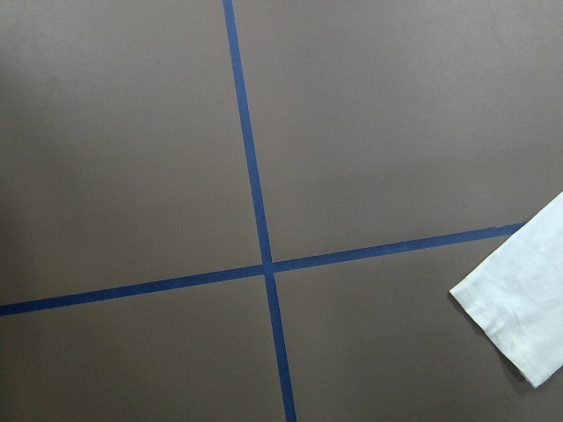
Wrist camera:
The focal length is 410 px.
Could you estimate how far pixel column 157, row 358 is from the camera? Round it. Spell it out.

Thirty-nine centimetres

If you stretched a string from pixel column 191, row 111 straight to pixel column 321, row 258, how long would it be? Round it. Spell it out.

Twenty centimetres

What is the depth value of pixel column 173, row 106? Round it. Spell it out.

Forty-two centimetres

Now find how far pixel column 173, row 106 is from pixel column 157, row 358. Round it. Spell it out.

Twenty-five centimetres

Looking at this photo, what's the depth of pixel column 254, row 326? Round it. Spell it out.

Forty centimetres

